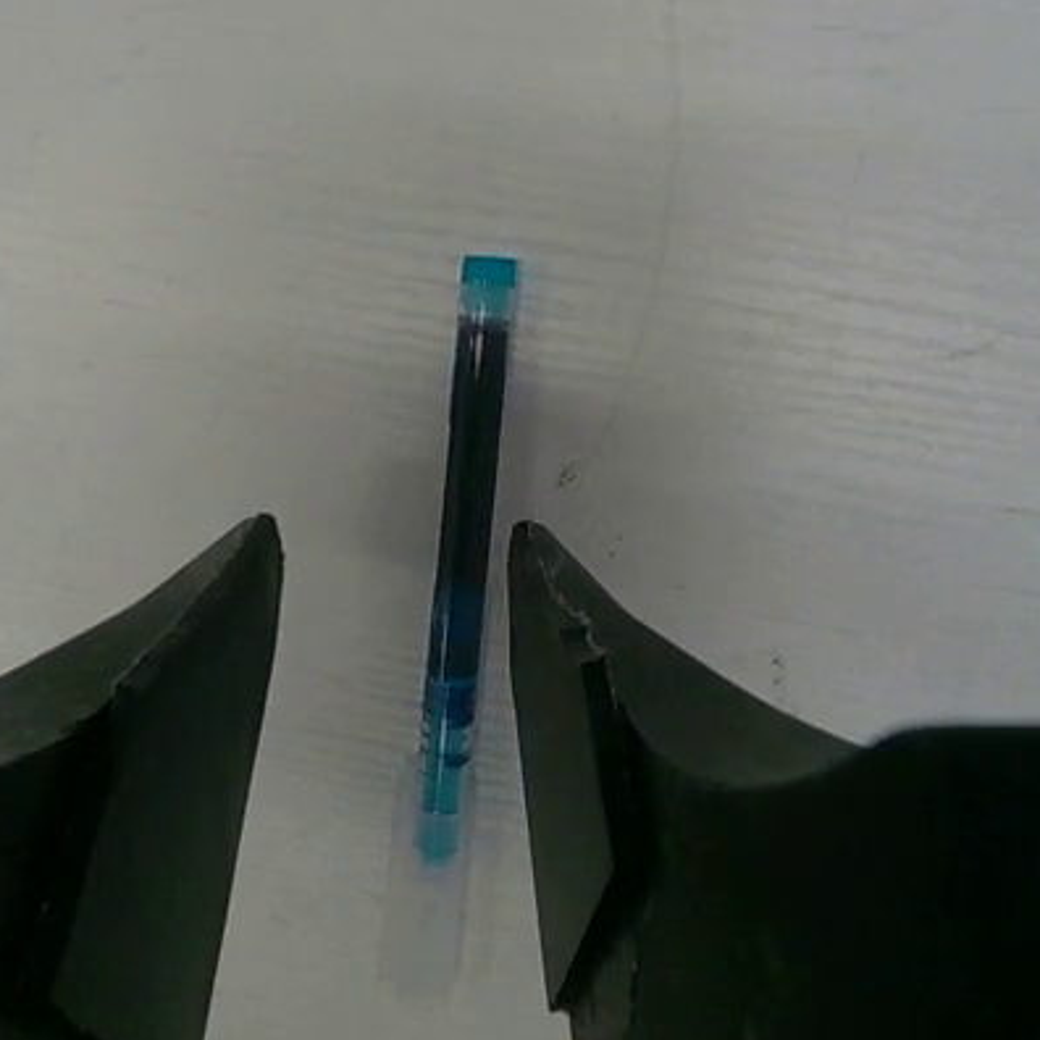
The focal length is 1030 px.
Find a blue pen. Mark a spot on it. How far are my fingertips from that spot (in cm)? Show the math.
Where the fingertips would meet: pixel (390, 545), depth ≈ 14.9 cm
Blue pen: pixel (489, 277), depth ≈ 18.1 cm
Ahead = object depth − fingertip depth = 18.1 − 14.9 = 3.2 cm
Right of the fingertips ≈ 1.6 cm
Down from the fingertips ≈ -4.3 cm
Distance = √(ahead² + right² + down²) = √(3.2² + 1.6² + (-4.3)²) = 5.6 cm
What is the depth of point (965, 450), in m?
0.175
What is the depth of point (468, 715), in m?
0.191
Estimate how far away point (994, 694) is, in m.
0.178
